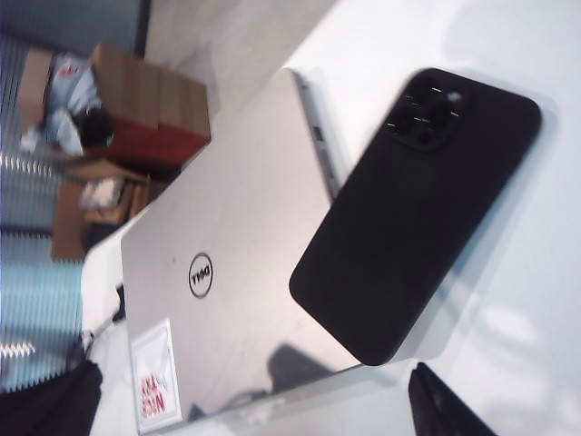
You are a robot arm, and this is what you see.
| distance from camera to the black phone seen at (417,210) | 23 centimetres |
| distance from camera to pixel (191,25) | 204 centimetres |
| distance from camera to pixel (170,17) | 223 centimetres |
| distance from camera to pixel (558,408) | 19 centimetres |
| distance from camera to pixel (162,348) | 41 centimetres |
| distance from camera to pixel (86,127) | 142 centimetres |
